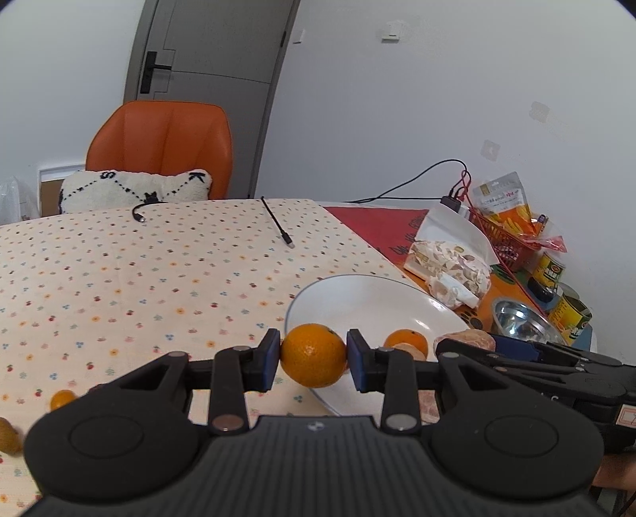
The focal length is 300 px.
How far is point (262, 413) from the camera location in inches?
7.82

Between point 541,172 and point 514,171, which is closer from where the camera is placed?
point 541,172

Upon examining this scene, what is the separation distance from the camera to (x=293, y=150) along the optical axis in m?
1.48

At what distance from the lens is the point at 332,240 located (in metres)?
0.48

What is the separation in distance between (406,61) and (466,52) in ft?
0.82

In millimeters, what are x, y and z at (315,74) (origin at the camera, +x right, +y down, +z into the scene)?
(-4, -957, 1257)

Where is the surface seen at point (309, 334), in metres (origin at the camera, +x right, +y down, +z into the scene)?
(-0.004, 0.033, 0.142)

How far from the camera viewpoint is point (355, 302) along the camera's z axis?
0.31 metres

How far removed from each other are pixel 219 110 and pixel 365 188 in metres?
0.62

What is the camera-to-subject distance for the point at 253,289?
1.064ft

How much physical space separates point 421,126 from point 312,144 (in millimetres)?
615

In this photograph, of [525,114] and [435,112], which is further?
[435,112]

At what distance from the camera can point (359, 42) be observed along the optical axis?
100.5 cm

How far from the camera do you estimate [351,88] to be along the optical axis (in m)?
1.09

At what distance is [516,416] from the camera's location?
5.2 centimetres

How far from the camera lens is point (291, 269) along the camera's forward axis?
1.242 feet

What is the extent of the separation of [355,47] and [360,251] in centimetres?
108.6

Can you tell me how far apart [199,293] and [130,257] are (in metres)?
0.11

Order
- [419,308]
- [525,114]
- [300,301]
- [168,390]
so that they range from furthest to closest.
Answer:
[525,114], [419,308], [300,301], [168,390]

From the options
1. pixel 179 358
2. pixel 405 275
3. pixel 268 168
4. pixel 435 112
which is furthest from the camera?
pixel 268 168

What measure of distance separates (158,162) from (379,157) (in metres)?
0.78

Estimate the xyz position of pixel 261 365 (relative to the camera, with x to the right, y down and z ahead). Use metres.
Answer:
(-0.020, 0.036, 0.103)
